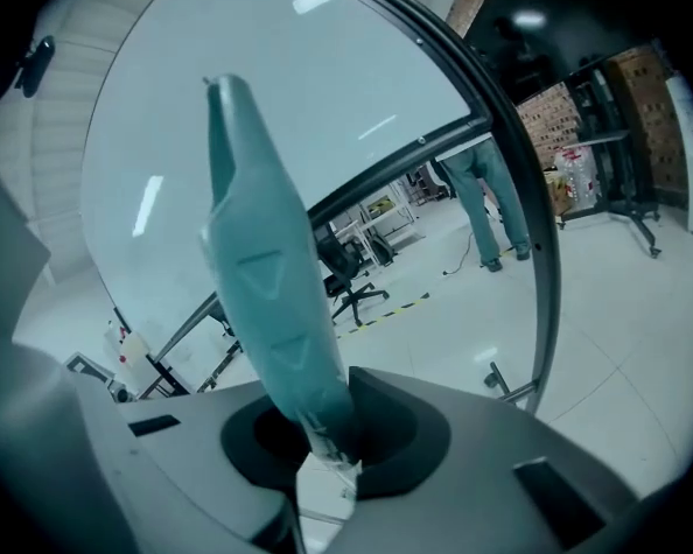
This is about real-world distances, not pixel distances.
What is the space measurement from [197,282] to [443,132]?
1.193 ft

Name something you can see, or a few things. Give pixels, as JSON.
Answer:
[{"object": "teal broom handle", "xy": [279, 296]}]

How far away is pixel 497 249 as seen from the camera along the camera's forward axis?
102.1 centimetres

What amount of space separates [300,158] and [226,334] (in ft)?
12.584

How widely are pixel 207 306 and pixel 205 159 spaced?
0.222 m

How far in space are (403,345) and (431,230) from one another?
2210 millimetres

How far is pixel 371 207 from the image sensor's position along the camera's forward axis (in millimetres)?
2724

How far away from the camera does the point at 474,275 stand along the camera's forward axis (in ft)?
3.795

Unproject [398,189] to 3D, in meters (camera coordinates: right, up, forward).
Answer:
(0.739, 1.237, 2.293)

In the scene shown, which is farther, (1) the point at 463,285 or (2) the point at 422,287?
(2) the point at 422,287

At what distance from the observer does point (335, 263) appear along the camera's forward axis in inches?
55.92

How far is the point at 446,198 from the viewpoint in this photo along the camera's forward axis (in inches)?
156.96

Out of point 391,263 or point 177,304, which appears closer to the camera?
point 177,304

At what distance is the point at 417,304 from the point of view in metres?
1.298

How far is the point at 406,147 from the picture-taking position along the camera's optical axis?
0.125m

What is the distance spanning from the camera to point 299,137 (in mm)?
133

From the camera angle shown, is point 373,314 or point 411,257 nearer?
point 373,314

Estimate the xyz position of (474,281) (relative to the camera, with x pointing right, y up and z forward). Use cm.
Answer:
(91.7, -3.2, 110.9)
